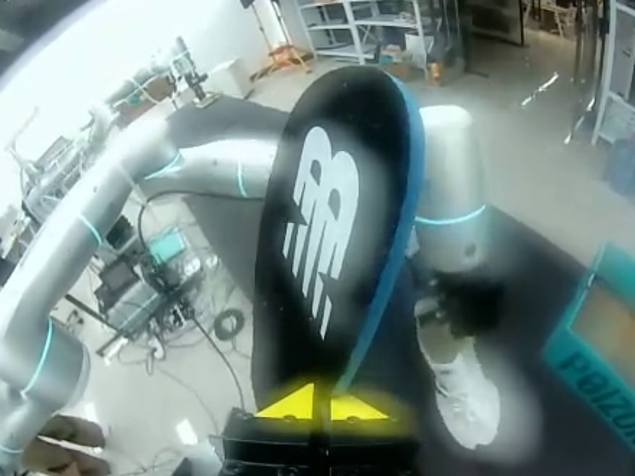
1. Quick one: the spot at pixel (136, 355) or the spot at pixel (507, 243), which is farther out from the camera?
The spot at pixel (136, 355).
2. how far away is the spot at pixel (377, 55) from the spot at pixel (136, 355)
About 3.9 m.
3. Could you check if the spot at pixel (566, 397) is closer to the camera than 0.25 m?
Nope.
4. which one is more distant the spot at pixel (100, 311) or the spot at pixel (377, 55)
The spot at pixel (377, 55).
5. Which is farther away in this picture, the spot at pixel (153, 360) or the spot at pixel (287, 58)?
The spot at pixel (287, 58).
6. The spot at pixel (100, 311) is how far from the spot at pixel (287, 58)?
About 4.7 m.
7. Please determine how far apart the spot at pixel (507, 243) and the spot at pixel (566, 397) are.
About 0.4 m.
